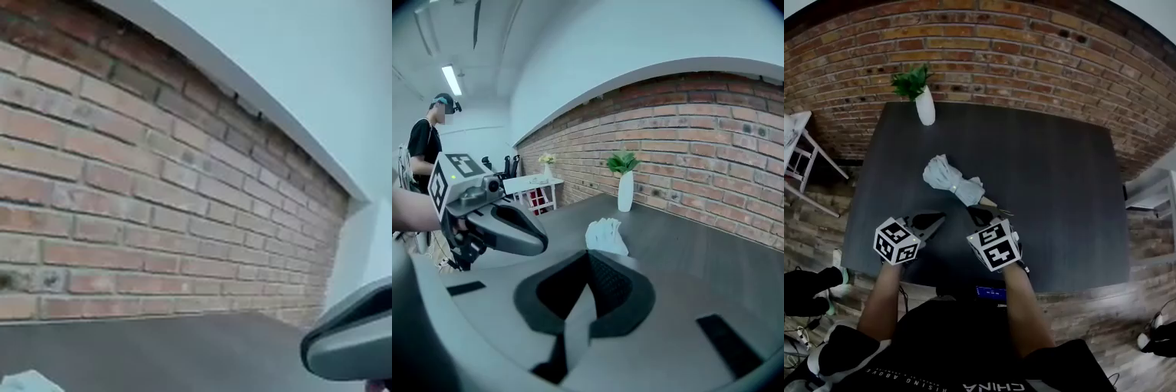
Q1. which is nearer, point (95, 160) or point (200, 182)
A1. point (95, 160)

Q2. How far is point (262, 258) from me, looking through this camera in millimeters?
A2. approx. 1014 mm

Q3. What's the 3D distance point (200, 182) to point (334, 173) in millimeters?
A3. approx. 721 mm

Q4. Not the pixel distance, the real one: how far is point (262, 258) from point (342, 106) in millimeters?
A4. approx. 719 mm

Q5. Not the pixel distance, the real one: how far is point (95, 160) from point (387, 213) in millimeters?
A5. approx. 1582 mm

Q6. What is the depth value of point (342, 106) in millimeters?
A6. approx. 1072 mm

